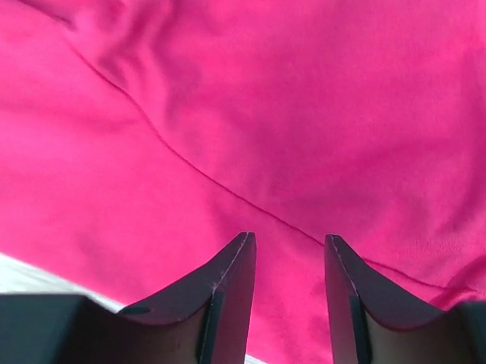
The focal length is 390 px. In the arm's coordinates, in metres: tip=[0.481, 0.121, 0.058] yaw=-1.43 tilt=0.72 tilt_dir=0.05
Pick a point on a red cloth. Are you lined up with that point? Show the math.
Red cloth: at (173, 107)
Spot straight below the gripper: (283, 224)
Error right in the image ≈ -0.049 m
Error up in the image ≈ 0.052 m
Image right, in the arm's axes = (cos(yaw), sin(yaw)) = (cos(-1.43), sin(-1.43)) = (0.140, -0.990)
Image up, in the arm's axes = (-sin(yaw), cos(yaw)) = (0.990, 0.140)
Move = error right × image right + error up × image up = -0.049 × (0.140, -0.990) + 0.052 × (0.990, 0.140) = (0.045, 0.056) m
New position = tip + move = (0.481, 0.121) + (0.045, 0.056) = (0.526, 0.177) m
Distance to move = √(0.045² + 0.056²) = 0.072 m
Lined up (within 0.02 m)? 0.072 ≥ 0.02, so no
